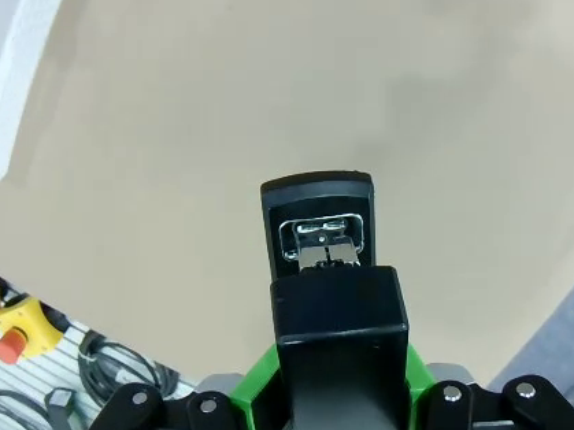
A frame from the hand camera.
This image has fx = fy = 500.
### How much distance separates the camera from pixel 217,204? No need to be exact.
41 cm

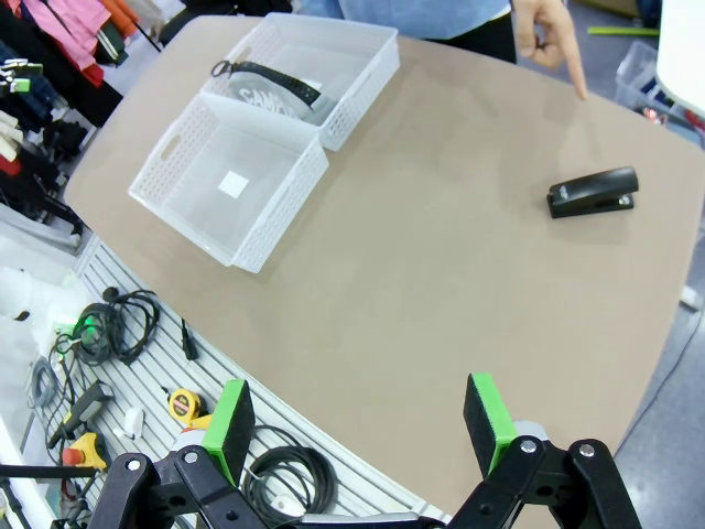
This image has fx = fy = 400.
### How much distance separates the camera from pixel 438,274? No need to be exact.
48 cm

